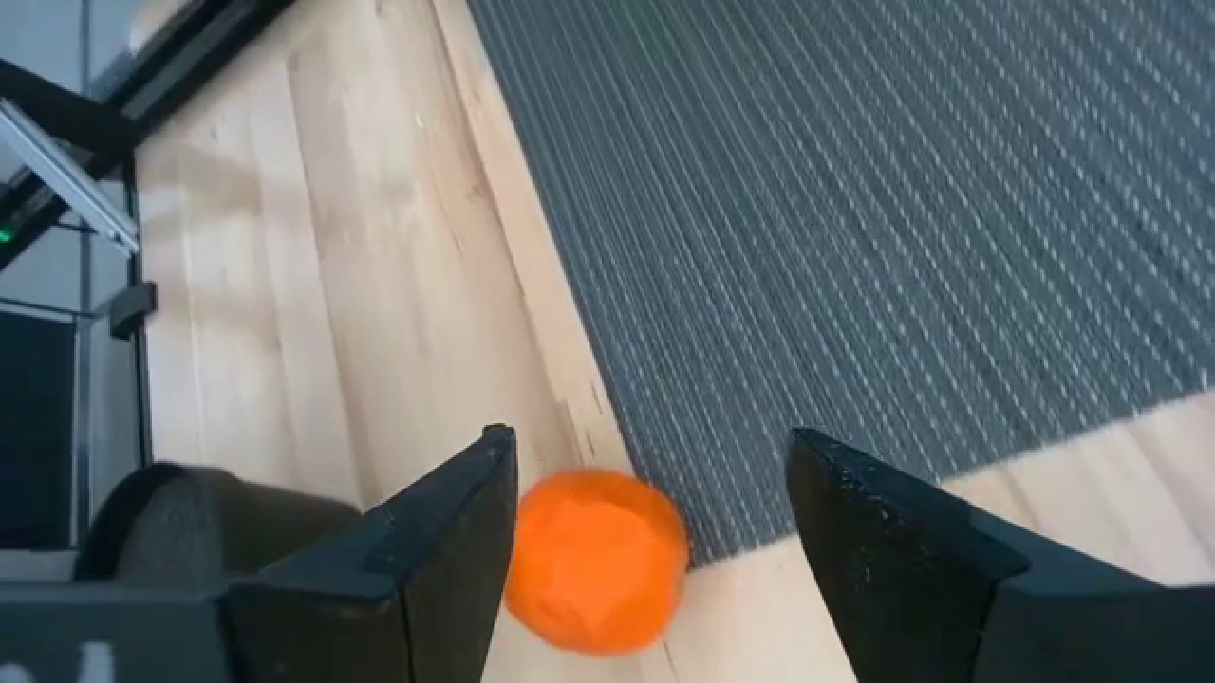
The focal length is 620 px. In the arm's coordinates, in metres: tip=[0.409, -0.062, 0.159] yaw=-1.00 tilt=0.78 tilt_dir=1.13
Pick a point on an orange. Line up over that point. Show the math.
Orange: at (593, 558)
Where the gripper would land: (814, 491)
Gap right in the image ≈ -0.066 m
Gap up in the image ≈ -0.024 m
Image right, in the arm's axes = (cos(yaw), sin(yaw)) = (cos(-1.00), sin(-1.00)) = (0.540, -0.841)
Image up, in the arm's axes = (-sin(yaw), cos(yaw)) = (0.841, 0.540)
Move = gap right × image right + gap up × image up = -0.066 × (0.540, -0.841) + (-0.024) × (0.841, 0.540) = (-0.056, 0.043) m
New position = tip + move = (0.409, -0.062) + (-0.056, 0.043) = (0.353, -0.019) m
Length of the move = √((-0.056)² + 0.043²) = 0.071 m
Already lined up (within 0.02 m)? 0.071 ≥ 0.02, so no
